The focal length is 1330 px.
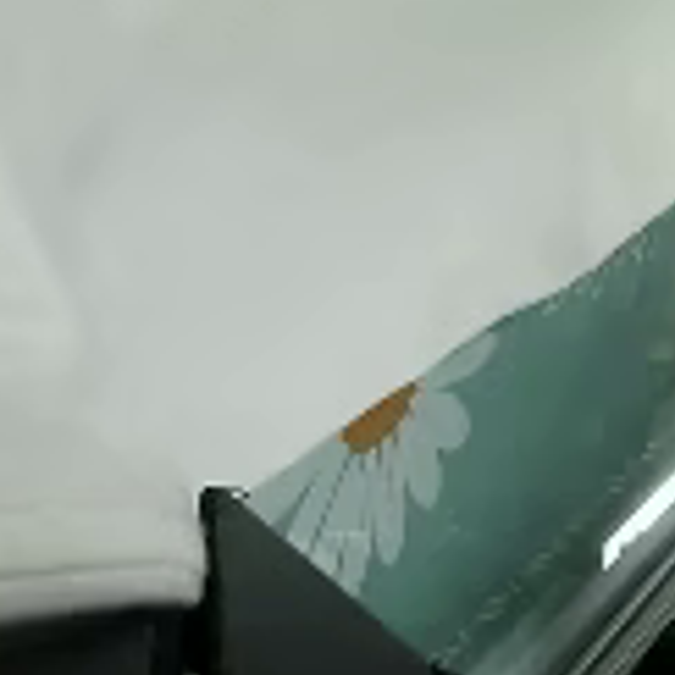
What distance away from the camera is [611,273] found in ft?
1.426

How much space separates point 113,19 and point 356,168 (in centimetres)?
8.1

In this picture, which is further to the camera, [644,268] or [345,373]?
[644,268]

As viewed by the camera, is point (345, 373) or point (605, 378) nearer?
point (345, 373)

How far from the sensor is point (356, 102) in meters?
0.264

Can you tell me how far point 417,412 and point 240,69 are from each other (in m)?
0.130

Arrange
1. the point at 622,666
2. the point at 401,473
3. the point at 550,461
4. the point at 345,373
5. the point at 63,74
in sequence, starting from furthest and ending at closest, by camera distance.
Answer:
the point at 622,666, the point at 550,461, the point at 401,473, the point at 345,373, the point at 63,74

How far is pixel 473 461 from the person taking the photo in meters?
0.378

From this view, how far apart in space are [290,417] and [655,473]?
0.320 m

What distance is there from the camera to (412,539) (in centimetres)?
35.6

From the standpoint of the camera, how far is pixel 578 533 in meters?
0.487

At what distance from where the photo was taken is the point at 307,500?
0.298 meters

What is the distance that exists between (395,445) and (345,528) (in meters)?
0.025

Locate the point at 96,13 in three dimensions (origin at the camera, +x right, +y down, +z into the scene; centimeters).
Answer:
(-3.6, -4.8, 19.5)

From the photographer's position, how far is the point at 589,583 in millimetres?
517

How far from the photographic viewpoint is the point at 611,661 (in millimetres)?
540

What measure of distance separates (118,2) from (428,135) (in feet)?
0.345

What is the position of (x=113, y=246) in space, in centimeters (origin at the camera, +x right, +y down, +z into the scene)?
(-3.6, -1.5, 21.1)

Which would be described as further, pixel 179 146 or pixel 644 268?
pixel 644 268

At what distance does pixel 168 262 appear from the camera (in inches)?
8.83

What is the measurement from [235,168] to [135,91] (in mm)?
32

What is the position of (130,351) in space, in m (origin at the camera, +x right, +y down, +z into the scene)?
(-0.034, 0.002, 0.218)

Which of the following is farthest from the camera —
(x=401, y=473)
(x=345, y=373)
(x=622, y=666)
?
(x=622, y=666)
